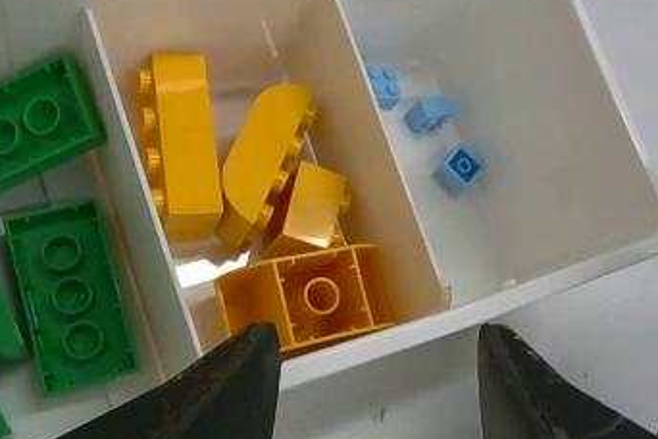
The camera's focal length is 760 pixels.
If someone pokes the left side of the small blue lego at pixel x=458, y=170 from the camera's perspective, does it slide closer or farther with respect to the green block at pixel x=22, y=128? Farther
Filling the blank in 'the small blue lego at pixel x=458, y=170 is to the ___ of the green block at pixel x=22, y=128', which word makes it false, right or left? Left
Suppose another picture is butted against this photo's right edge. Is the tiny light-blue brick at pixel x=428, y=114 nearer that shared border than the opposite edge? Yes
